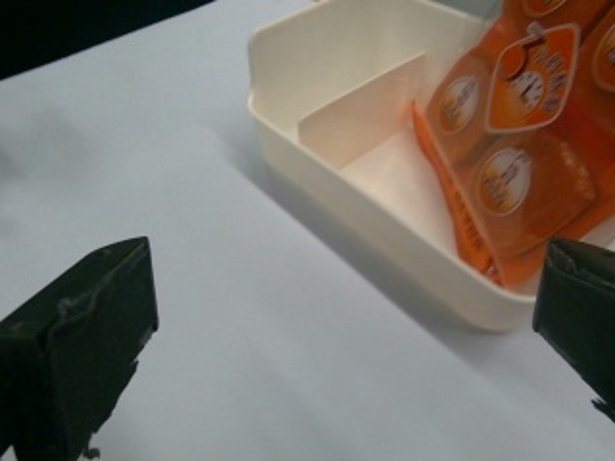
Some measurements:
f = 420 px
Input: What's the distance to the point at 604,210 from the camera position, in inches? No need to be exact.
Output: 7 in
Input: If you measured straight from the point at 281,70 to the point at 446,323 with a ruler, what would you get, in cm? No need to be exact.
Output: 20 cm
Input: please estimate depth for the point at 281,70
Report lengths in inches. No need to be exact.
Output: 12 in
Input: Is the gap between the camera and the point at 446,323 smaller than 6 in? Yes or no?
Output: no
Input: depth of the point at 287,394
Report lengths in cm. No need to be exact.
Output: 22 cm
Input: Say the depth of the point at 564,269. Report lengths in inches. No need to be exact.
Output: 3 in
